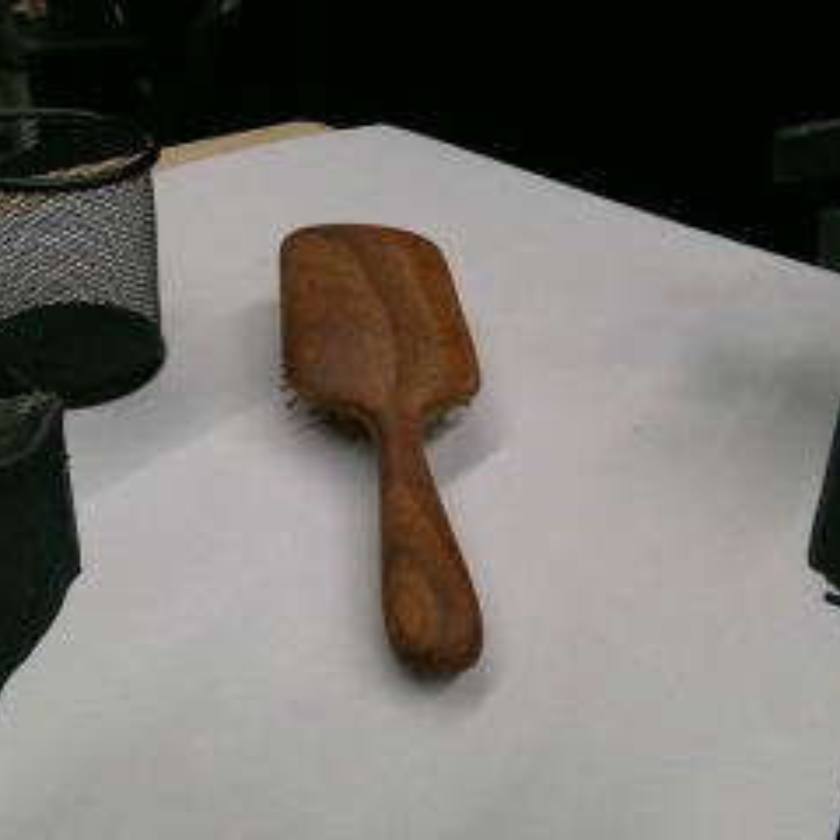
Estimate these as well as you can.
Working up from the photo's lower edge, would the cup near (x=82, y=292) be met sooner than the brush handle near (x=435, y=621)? no
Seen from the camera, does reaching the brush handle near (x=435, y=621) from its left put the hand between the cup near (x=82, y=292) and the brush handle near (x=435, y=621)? yes
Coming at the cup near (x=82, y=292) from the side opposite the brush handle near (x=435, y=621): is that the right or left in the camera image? left
